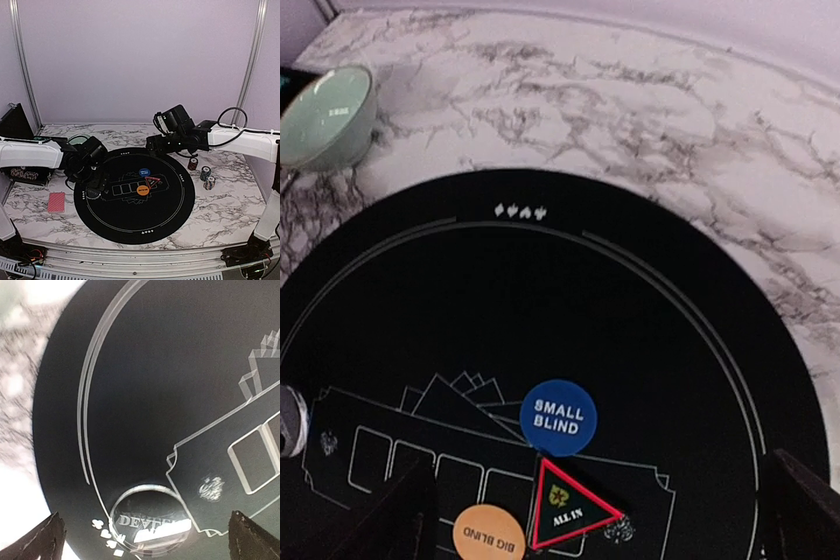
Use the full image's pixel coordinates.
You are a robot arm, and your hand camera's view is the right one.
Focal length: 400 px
**Out of the blue small blind disc located at (559, 417) and the orange big blind disc located at (487, 537), which is closer to the end effector?
Options: the orange big blind disc | the blue small blind disc**
the blue small blind disc

**How much further along its pointing direction must the tool tip go to reach the level of the red-edged all-in triangle located at (567, 507)?
Options: 127 mm | 42 mm | 73 mm | 24 mm**
73 mm

**What lateral correction lines the TCP up with the red-edged all-in triangle located at (567, 507)?**
Left by 18 mm

**in gripper frame, up/down to the red-edged all-in triangle located at (567, 507)?
Options: down by 134 mm | up by 134 mm**
down by 134 mm

